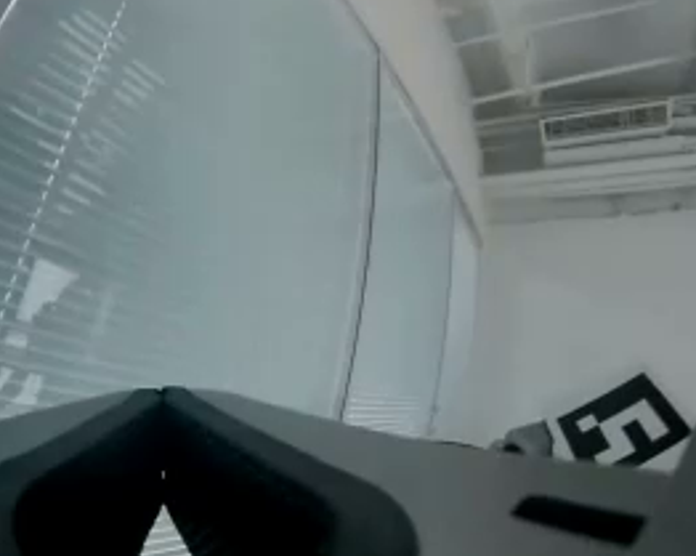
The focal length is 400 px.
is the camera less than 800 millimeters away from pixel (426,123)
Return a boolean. False
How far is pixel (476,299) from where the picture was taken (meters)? I'd say 3.133 meters.
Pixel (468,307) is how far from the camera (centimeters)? It's 280.1 centimeters away.
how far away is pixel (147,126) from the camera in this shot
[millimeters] It's 529 millimeters away.
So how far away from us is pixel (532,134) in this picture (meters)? I'd say 3.388 meters.
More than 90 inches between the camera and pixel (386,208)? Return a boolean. False
